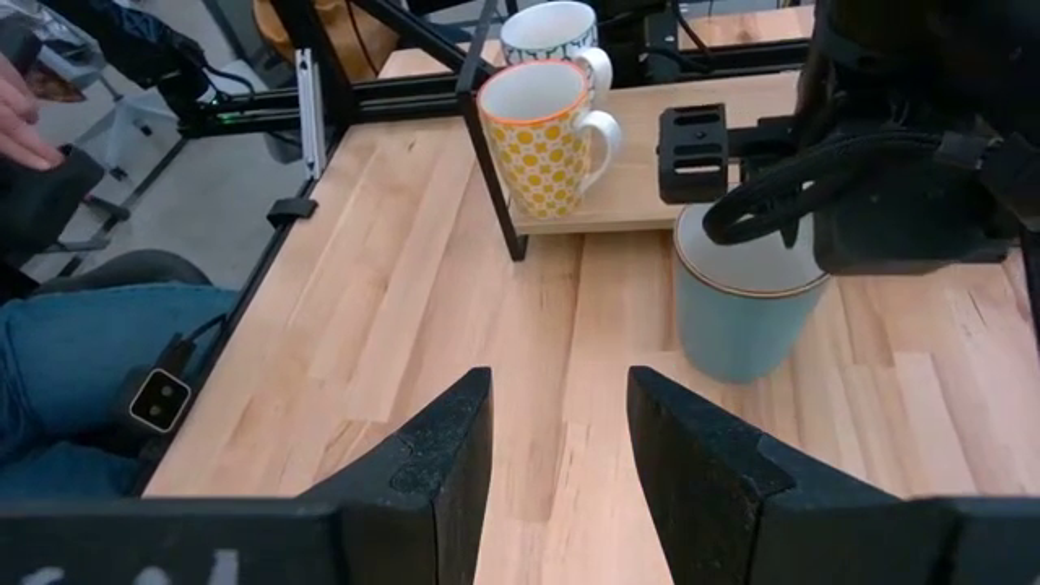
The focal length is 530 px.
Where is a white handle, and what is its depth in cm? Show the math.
Pixel: (593, 62)
Opposite edges: (588, 49), (605, 95)
Span in pixels = sqrt((605 - 588)**2 + (95 - 49)**2) = 49 px
Physical span ~ 3.9 cm
Distance from the camera = focal length * physical span / span in pixels = 530 * 3.9 / 49 = 42.2 cm
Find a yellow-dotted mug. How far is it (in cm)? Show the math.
Pixel: (543, 156)
Opposite edges: (516, 65), (582, 196)
Span in pixels = sqrt((582 - 516)**2 + (196 - 65)**2) = 147 px
Physical span ~ 11.5 cm
Distance from the camera = focal length * physical span / span in pixels = 530 * 11.5 / 147 = 41.5 cm
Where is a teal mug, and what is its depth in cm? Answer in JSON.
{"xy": [749, 285], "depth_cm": 29.6}
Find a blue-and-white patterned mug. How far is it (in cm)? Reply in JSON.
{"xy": [550, 31], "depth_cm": 44.4}
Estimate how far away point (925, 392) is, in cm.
35.5
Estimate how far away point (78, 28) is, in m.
0.67
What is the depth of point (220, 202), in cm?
211.4
